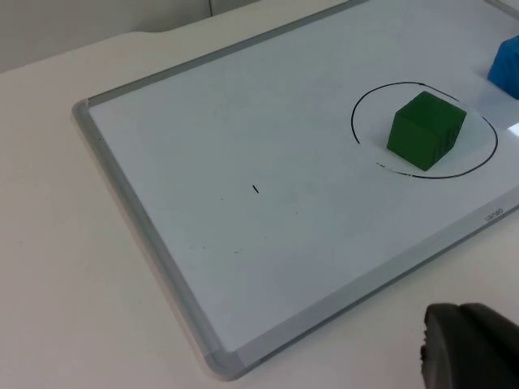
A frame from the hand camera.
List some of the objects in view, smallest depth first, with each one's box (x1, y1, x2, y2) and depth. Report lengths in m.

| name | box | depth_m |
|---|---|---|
| green cube | [387, 92, 466, 171] | 0.483 |
| whiteboard | [75, 0, 519, 379] | 0.515 |

